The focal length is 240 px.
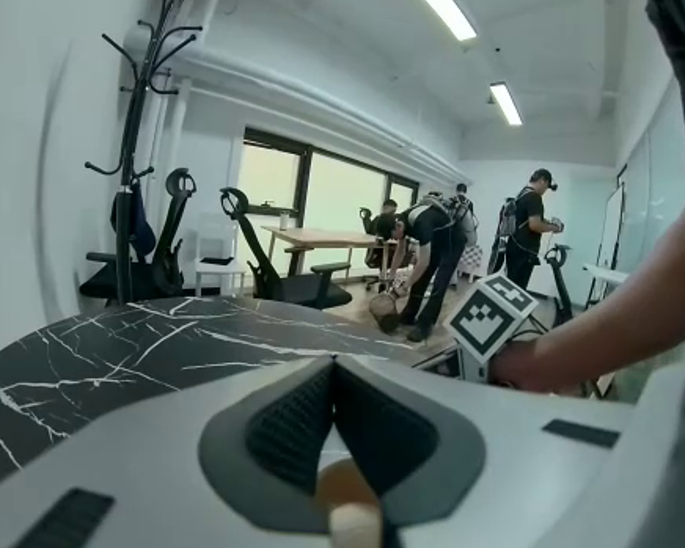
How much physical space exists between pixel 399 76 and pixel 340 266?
130.50 inches

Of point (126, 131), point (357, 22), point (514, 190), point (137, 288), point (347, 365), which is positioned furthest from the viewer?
point (514, 190)

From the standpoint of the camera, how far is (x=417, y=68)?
2649 mm

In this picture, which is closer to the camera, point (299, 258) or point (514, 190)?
point (299, 258)

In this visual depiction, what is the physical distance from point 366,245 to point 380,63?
2.696 metres

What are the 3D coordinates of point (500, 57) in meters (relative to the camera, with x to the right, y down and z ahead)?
(2.168, -2.739, 2.027)

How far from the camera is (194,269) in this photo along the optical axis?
6.574 ft

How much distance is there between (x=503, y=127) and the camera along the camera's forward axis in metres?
3.668

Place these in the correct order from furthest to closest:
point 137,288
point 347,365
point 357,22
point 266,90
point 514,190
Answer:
1. point 514,190
2. point 357,22
3. point 266,90
4. point 137,288
5. point 347,365

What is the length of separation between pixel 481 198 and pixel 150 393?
5282mm

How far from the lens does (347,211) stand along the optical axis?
3488mm

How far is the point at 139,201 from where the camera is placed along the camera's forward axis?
25.92 inches

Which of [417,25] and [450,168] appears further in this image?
[450,168]

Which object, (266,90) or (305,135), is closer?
(266,90)

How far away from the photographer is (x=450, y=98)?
3.285 metres

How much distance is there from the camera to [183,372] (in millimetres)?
317

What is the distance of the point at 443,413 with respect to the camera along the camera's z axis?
2.43 inches

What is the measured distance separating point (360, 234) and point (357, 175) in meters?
1.138

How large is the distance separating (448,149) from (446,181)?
65.7 centimetres

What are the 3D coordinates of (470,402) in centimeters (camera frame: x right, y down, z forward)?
(3.7, 3.9, 6.3)

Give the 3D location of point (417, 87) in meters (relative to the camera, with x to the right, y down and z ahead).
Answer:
(1.318, -3.085, 3.162)

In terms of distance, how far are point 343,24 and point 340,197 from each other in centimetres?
233.3

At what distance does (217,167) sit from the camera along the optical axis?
1.901m
